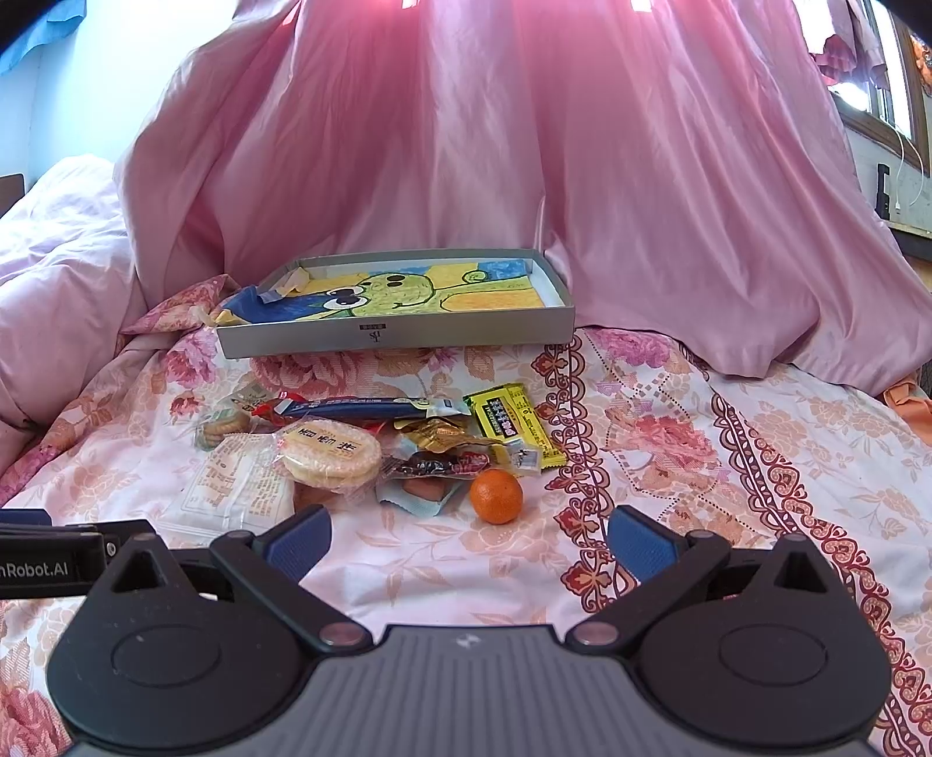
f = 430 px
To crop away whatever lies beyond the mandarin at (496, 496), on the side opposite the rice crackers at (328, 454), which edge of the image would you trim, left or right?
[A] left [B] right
[B] right
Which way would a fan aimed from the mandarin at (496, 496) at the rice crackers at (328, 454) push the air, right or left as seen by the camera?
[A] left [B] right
[A] left
